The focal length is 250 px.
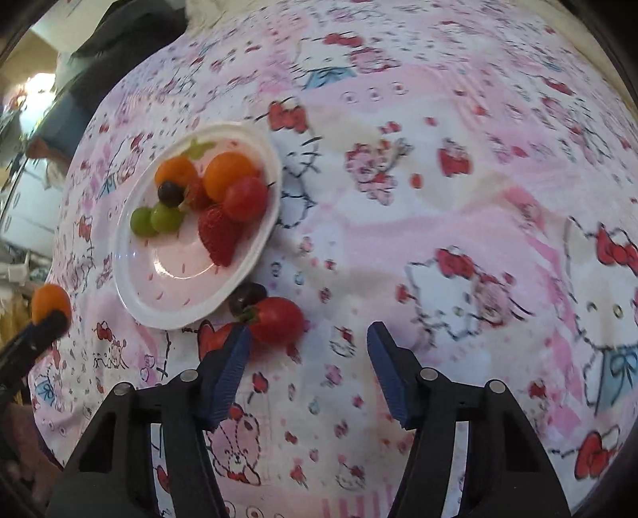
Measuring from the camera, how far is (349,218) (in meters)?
0.155

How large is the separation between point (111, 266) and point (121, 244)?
2.04 inches

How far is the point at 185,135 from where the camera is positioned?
21.5 centimetres

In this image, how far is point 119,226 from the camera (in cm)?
20.9

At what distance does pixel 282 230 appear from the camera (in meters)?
0.164

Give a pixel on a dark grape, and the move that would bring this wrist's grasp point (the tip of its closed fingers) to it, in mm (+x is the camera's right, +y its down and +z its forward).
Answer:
(247, 297), offset (-39, -17, 17)

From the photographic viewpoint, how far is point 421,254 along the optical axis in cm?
12.8

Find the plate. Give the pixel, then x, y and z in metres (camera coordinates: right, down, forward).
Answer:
(131, 295), at (-0.165, 0.028, 0.185)

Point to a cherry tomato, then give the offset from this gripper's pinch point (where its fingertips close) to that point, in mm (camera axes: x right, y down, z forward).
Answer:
(276, 320), offset (-19, -6, 3)

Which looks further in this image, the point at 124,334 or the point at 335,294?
the point at 124,334

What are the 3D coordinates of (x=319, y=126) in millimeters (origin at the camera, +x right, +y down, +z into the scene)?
(9, -110, 175)

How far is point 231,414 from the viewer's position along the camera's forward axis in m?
0.138

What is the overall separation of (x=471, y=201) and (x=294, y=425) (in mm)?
178

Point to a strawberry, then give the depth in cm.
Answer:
(214, 338), 14.7 cm

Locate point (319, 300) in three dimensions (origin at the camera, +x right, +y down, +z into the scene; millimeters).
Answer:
(6, 22, 147)

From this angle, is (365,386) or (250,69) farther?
(250,69)

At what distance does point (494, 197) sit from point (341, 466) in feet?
0.614

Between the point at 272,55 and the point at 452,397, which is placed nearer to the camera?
the point at 452,397

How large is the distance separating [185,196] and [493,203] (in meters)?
0.234

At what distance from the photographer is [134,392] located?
0.062 m

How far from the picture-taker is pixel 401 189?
0.493ft
